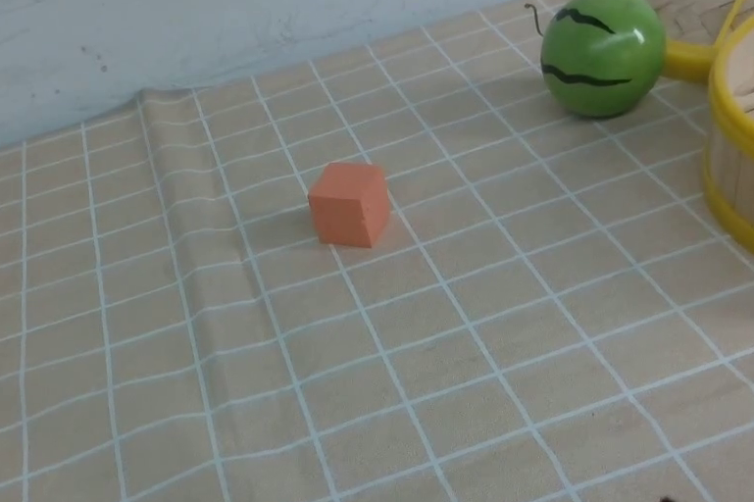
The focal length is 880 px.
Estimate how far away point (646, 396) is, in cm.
40.4
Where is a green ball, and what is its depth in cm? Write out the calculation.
Pixel: (603, 47)
Endpoints: (541, 56), (664, 56)
Apparent size = 664 - 541 = 123 px
Actual size ≈ 7.3 cm
Depth = focal length × actual size / apparent size = 880 × 7.3 / 123 = 52.2 cm
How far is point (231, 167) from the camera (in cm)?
62.7
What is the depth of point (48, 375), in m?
0.500
